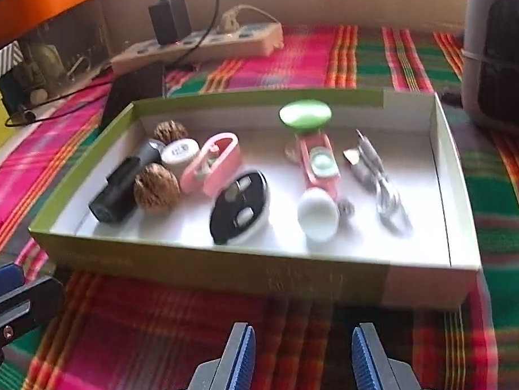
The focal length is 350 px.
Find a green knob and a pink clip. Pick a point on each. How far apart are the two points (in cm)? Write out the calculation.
Green knob: pixel (301, 115), depth ≈ 21.0 cm
Pink clip: pixel (216, 166), depth ≈ 21.4 cm
Offset in the image plane ≈ 6.3 cm
Depth offset = 21.4 - 21.0 = 0.4 cm
Straight-line distance = √(offset in the image plane² + depth offset²) = √(6.3² + 0.4²) = 6.3 cm
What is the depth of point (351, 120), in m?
0.238
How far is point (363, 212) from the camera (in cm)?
19.3
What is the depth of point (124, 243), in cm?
14.9
